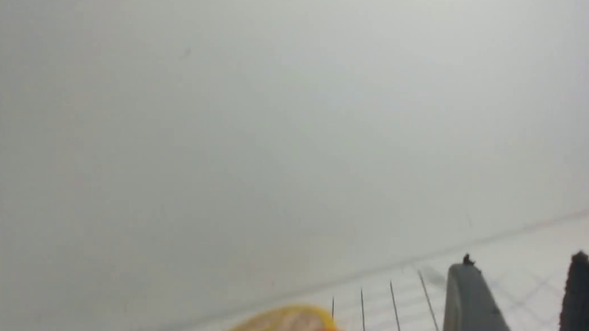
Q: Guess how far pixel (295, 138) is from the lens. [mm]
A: ~755 millimeters
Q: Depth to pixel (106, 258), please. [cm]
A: ~82.3 centimeters
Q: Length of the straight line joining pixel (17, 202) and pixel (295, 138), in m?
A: ~0.437 meters
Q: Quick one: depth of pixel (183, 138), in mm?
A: ~765 millimeters
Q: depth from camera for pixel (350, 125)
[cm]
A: ~74.5 centimeters
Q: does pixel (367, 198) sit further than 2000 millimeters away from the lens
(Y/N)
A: N
